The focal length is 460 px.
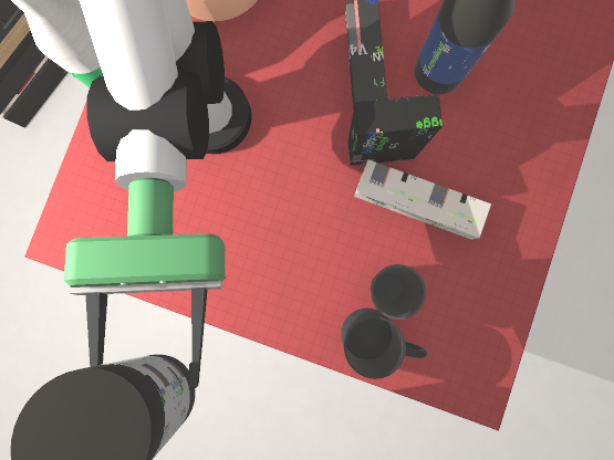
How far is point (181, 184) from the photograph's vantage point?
458mm

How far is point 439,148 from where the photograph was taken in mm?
682

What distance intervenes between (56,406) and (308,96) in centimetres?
54.8

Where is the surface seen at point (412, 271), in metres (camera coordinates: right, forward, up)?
(0.132, 0.571, -0.052)

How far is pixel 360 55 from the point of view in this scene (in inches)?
25.98

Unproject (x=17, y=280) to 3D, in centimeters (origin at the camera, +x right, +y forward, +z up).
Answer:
(-101.0, 160.1, -17.6)

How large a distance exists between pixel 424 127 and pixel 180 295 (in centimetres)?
41.9

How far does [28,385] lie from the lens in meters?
1.57

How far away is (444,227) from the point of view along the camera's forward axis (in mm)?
652

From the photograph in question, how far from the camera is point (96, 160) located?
27.57 inches

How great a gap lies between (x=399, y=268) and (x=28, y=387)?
153.7 cm

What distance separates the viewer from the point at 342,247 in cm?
67.7

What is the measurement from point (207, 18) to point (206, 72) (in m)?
0.29

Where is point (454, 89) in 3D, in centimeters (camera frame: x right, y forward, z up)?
(22.1, 68.0, 21.2)

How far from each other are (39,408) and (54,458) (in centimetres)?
2.9

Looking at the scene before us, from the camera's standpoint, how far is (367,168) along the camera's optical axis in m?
0.65

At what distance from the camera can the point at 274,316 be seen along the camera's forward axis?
673mm
